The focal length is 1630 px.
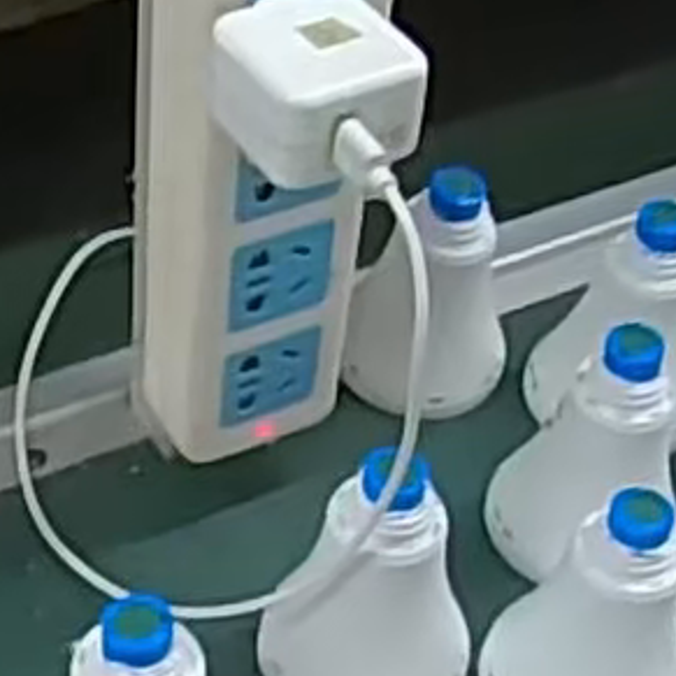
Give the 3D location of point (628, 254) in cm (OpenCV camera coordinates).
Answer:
(10.1, -2.9, 56.7)

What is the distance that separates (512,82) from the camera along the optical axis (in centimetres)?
100.7

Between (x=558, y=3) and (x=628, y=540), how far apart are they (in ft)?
1.93

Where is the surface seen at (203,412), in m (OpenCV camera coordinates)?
(-0.041, 0.023, 0.499)

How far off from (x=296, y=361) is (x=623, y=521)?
4.58 inches

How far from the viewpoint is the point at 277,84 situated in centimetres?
37.7

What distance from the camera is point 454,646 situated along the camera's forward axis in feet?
1.64

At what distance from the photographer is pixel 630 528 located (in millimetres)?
453

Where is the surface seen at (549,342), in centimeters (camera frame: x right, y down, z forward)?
(7.8, 0.2, 60.4)

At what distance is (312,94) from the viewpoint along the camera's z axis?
1.225 ft

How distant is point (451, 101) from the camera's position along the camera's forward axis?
102.1 centimetres

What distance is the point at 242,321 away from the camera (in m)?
0.48

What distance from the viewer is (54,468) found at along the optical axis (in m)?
0.56

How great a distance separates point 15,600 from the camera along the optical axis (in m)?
0.52
